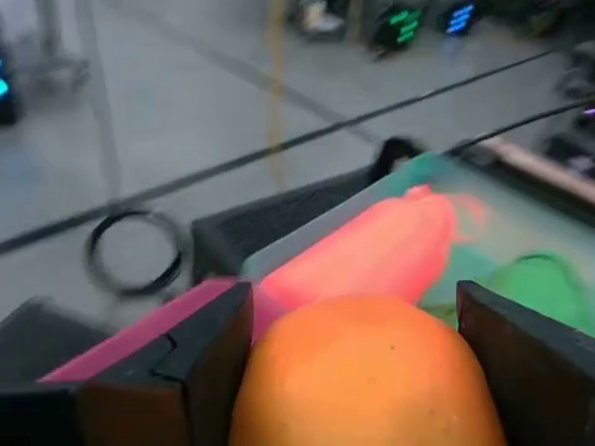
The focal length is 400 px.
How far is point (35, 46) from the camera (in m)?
2.176
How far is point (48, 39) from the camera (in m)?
2.125
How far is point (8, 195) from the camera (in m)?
1.424
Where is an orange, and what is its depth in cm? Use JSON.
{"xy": [365, 378], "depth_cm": 7.3}
